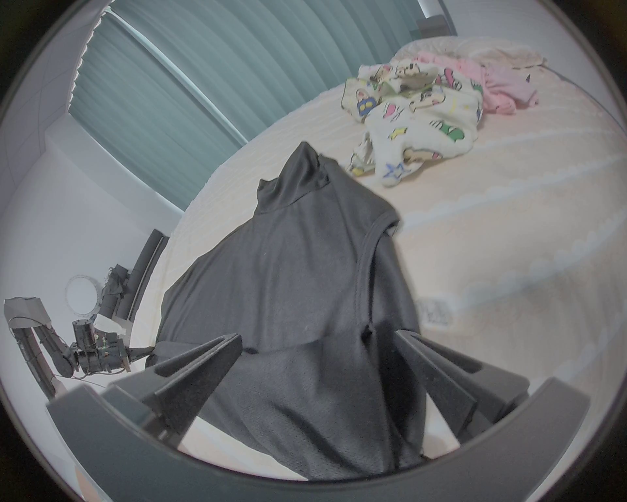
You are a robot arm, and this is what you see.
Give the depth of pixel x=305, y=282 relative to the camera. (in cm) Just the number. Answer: 16.3
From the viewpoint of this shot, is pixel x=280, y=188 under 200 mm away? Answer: no
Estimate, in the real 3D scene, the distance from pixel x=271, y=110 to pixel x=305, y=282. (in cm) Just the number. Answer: 155.7
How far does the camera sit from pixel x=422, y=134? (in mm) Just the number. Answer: 131
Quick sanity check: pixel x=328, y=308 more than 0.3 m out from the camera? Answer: no
